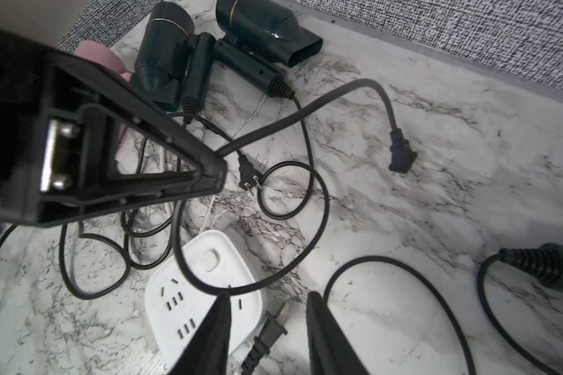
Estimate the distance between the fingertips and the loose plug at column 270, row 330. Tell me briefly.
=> Around 4.8 inches to the loose plug at column 270, row 330.
